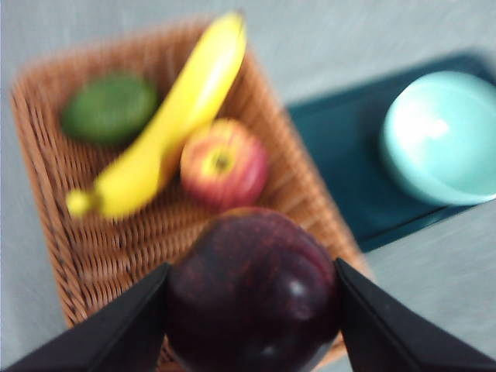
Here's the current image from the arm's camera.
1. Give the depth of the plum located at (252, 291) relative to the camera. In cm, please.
9.6 centimetres
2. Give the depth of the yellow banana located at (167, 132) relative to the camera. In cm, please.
28.8 centimetres
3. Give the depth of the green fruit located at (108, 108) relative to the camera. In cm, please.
28.5 centimetres
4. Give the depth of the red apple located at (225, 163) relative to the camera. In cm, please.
26.2 centimetres
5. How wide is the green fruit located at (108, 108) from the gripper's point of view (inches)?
2.5 inches
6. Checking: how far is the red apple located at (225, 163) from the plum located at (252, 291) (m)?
0.174 metres
